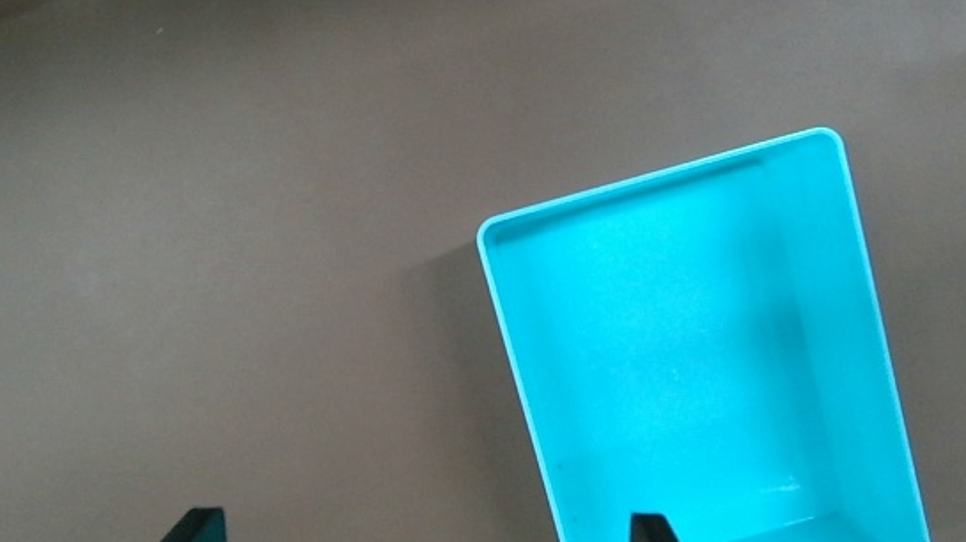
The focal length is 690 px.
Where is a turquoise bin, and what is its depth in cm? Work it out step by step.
Location: (693, 333)
Endpoints: (534, 443), (886, 354)
Apparent size = sqrt((886 - 534)**2 + (443 - 354)**2) = 363 px
True size ~ 26.1 cm
Distance = focal length * true size / apparent size = 690 * 26.1 / 363 = 49.6 cm
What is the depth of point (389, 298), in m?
0.548
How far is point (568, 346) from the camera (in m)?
0.547
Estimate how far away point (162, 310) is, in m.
0.552
